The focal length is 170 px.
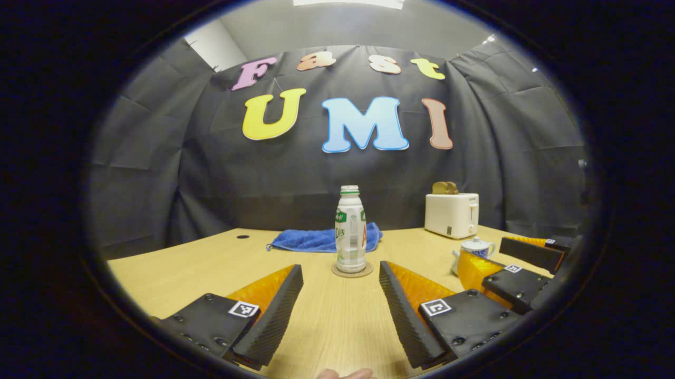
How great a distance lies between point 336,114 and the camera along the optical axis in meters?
0.648

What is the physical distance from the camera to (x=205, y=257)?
0.333 metres

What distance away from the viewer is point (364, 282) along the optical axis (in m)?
0.279

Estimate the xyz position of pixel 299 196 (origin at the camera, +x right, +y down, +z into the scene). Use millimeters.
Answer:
(-168, 15, 680)

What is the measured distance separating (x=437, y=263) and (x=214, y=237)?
78.5cm

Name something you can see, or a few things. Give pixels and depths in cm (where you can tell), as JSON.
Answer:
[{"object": "white toaster", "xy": [452, 214], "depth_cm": 48.1}, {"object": "white water bottle", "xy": [350, 229]}, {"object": "wooden table", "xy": [338, 316], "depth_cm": 17.6}, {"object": "blue cloth", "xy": [324, 239], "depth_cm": 50.9}, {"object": "round coaster", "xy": [353, 275], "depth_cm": 30.5}, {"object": "teapot", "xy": [475, 249]}]

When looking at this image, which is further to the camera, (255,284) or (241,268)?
(241,268)

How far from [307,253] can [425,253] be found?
1.077 ft

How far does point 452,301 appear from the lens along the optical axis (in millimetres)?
56

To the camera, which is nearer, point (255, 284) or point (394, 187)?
point (255, 284)

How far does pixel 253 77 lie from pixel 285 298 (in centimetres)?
113.6

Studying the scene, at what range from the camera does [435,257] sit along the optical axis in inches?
14.07

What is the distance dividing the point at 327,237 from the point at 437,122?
2.521ft

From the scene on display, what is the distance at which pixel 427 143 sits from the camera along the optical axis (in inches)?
26.13

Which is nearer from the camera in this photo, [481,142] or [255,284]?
[255,284]

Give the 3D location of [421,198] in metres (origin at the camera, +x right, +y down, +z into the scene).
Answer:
(0.337, 0.028, 0.665)

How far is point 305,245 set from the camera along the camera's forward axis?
49.0 cm

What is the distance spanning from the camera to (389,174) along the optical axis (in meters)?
0.656
